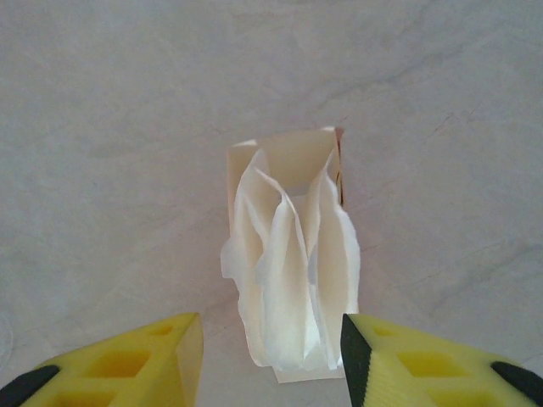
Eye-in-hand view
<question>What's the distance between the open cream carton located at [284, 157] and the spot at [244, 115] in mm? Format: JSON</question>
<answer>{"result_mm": 136}</answer>
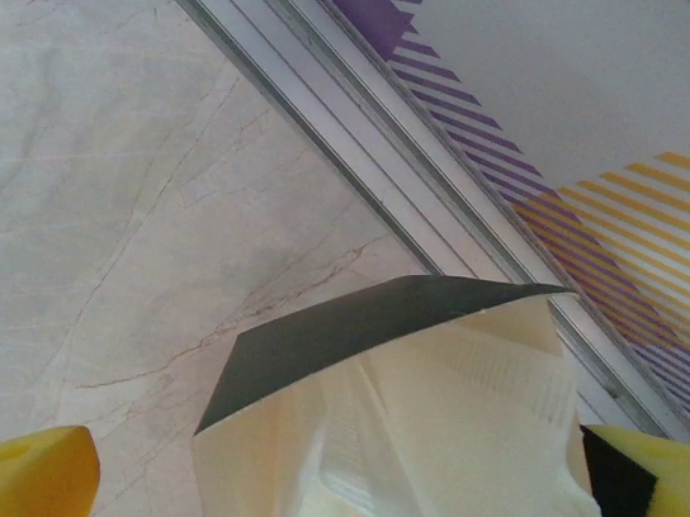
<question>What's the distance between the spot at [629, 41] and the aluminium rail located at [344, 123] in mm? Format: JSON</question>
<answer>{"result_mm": 91}</answer>
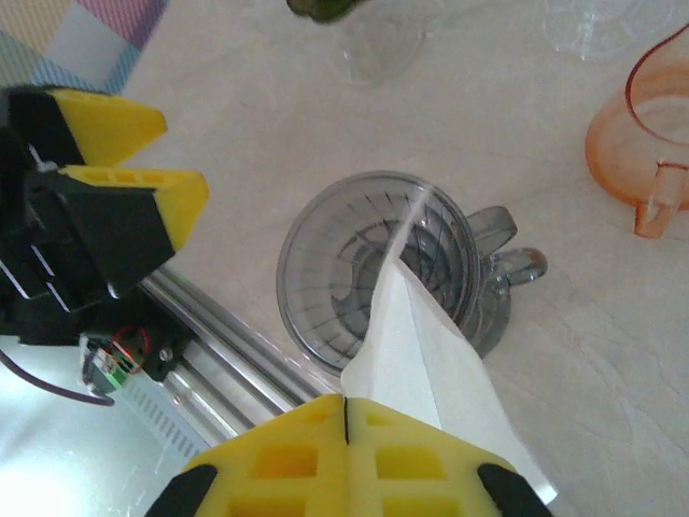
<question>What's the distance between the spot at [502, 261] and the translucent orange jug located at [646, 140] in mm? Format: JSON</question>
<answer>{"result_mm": 156}</answer>
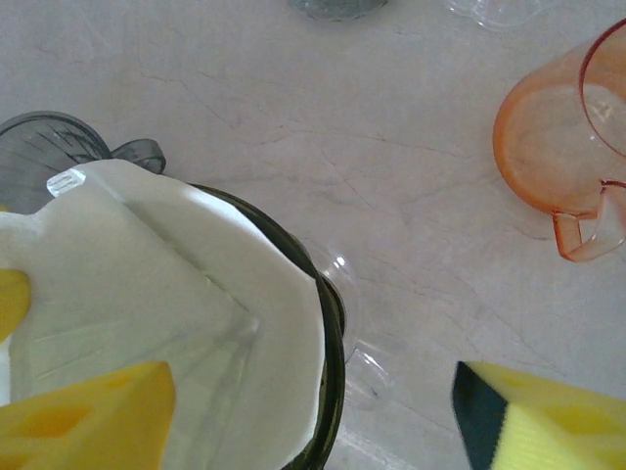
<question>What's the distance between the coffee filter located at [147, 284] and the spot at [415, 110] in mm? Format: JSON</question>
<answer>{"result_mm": 224}</answer>
